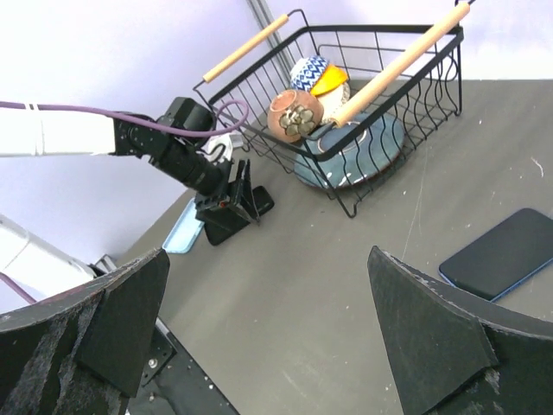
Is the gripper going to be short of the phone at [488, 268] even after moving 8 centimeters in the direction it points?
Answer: yes
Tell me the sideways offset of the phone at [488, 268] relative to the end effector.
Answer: 0.259 meters right
